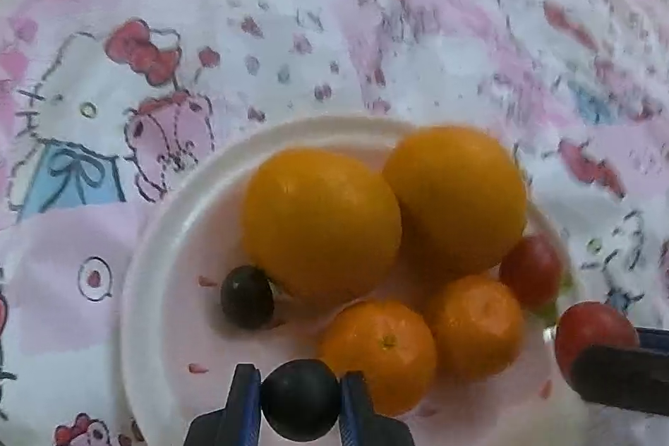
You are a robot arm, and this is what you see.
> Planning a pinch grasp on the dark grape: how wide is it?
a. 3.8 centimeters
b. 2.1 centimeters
b. 2.1 centimeters
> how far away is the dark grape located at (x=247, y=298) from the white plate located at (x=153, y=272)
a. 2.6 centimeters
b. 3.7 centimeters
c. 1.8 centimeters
b. 3.7 centimeters
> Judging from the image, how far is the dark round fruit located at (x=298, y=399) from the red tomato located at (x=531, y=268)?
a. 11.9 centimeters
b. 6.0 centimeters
a. 11.9 centimeters
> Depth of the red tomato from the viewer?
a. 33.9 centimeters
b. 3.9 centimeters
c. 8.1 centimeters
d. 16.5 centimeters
d. 16.5 centimeters
